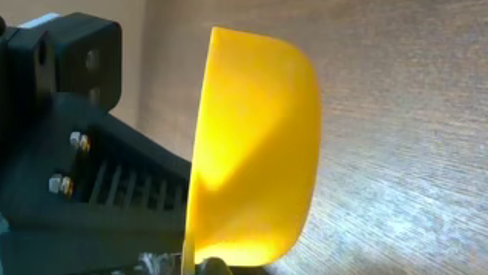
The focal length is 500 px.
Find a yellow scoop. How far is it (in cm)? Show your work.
Location: (257, 135)
Edge pixels: (241, 264), (271, 39)
Span in pixels = sqrt((271 - 241)^2 + (264 - 39)^2) = 227 px
Physical span: about 5.1 cm
Depth = focal length * physical span / span in pixels = 500 * 5.1 / 227 = 11.2 cm
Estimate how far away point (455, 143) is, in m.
0.23
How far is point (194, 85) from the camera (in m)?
0.60
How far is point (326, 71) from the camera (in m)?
0.33
